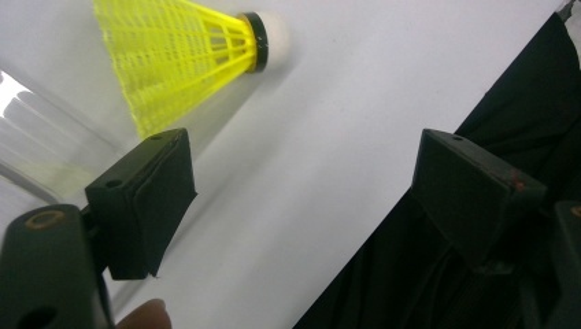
[request] Is pixel (215, 289) less than 10 inches from the camera? True or false?
[reply] True.
[request] Is pixel (532, 298) less than 5 inches from the camera? True or false?
[reply] True.
[request] Is pixel (272, 158) less than 4 inches from the camera? True or false?
[reply] False.
[request] Is pixel (524, 258) less than 5.1 inches from the camera? True or false?
[reply] True.
[request] Is pixel (356, 195) less than 10 inches from the camera? True or false?
[reply] True.
